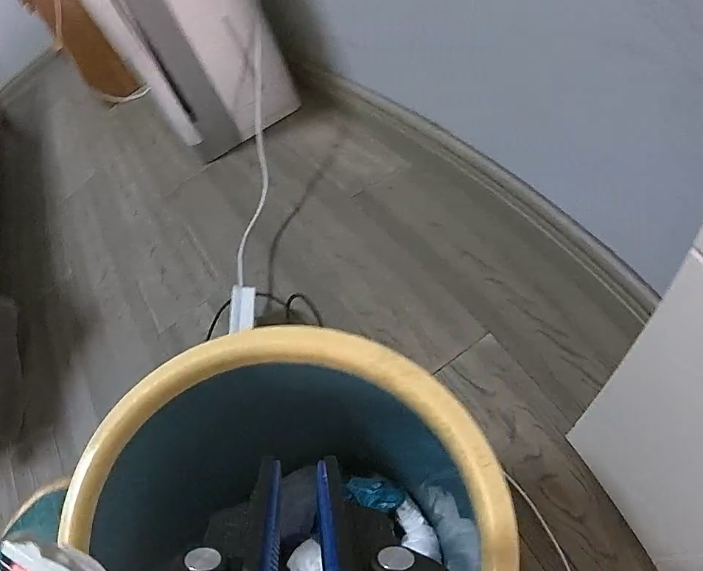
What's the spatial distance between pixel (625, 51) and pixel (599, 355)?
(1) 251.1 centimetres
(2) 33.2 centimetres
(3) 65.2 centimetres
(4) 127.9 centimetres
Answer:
(2) 33.2 centimetres
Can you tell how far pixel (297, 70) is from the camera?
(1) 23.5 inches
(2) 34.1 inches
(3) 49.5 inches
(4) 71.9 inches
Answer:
(2) 34.1 inches
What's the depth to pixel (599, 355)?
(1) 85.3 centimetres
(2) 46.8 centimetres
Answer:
(2) 46.8 centimetres
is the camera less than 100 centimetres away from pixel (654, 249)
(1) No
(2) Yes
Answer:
(2) Yes
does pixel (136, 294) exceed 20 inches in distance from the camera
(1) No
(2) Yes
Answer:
(2) Yes
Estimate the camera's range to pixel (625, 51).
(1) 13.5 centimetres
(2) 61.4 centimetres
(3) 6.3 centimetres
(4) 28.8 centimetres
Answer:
(4) 28.8 centimetres
